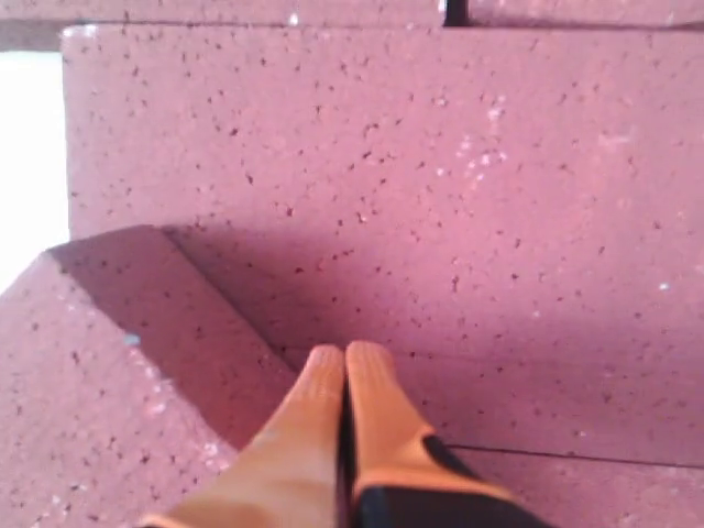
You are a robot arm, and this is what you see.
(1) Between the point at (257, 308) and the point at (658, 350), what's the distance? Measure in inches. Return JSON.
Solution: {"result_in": 4.7}
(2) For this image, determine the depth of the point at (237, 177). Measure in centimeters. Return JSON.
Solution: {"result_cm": 16.2}
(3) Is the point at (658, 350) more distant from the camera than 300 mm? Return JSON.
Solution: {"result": false}
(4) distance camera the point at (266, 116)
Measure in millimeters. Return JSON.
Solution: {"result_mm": 159}
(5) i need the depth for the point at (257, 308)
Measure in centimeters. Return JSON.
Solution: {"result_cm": 16.8}
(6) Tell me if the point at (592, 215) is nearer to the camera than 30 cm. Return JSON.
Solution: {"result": true}
